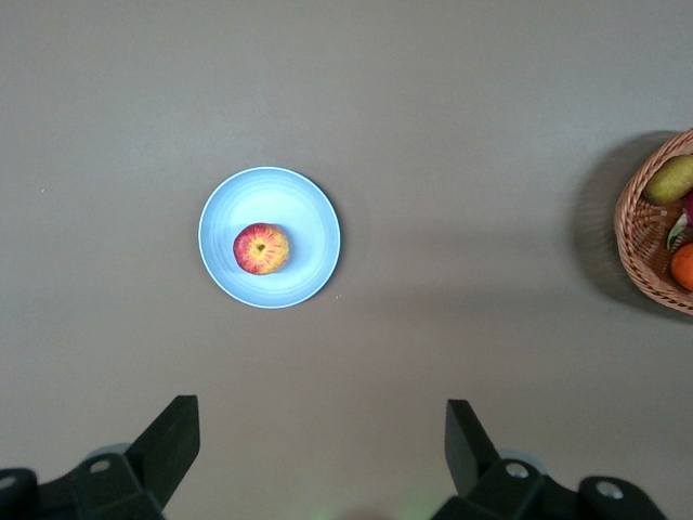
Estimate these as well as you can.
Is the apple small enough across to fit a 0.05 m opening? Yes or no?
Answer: No
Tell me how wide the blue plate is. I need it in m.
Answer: Roughly 0.199 m.
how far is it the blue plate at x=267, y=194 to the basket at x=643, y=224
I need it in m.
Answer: My estimate is 0.530 m.
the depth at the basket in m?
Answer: About 0.583 m.
